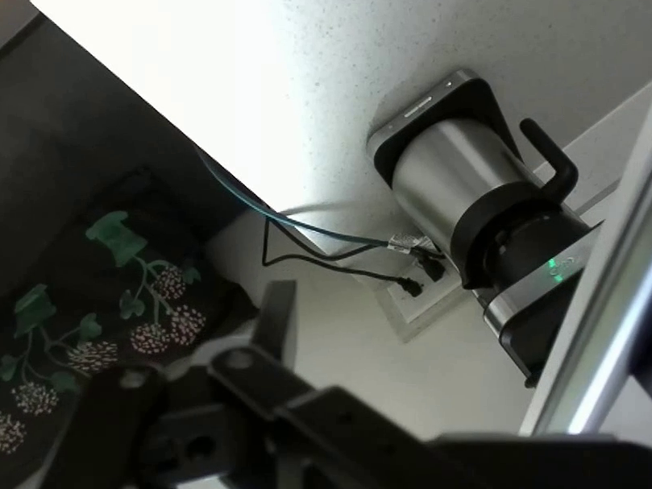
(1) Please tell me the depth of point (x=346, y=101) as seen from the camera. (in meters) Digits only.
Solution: 0.707
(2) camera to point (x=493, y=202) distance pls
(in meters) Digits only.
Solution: 0.623
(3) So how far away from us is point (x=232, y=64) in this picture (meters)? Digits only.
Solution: 0.627
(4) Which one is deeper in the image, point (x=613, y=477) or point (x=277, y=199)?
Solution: point (x=277, y=199)
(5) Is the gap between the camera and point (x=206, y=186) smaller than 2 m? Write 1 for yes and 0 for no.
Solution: 1
